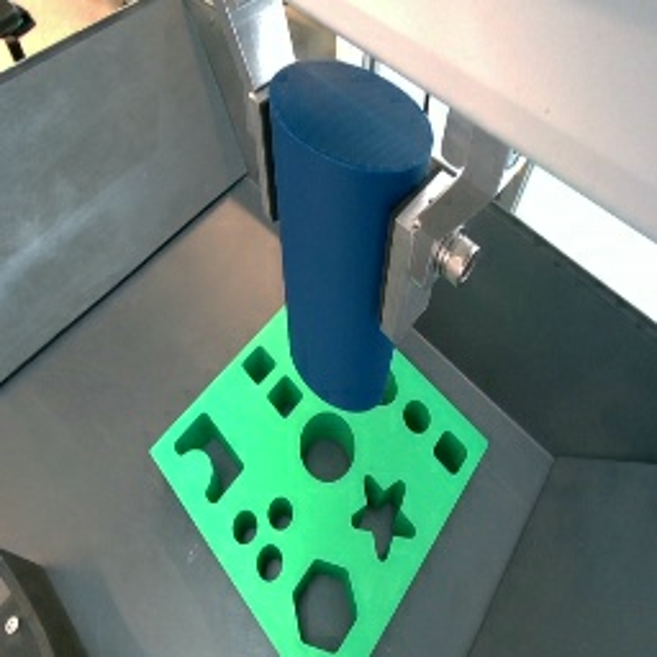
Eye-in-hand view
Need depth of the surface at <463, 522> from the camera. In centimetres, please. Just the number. 40.1
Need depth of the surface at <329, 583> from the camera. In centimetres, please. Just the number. 37.2
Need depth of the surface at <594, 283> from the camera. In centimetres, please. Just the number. 34.5
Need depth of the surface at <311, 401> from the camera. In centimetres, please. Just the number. 39.9
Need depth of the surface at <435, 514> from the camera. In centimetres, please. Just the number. 35.5
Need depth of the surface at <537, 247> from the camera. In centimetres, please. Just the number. 36.7
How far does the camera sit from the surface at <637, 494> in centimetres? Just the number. 35.4
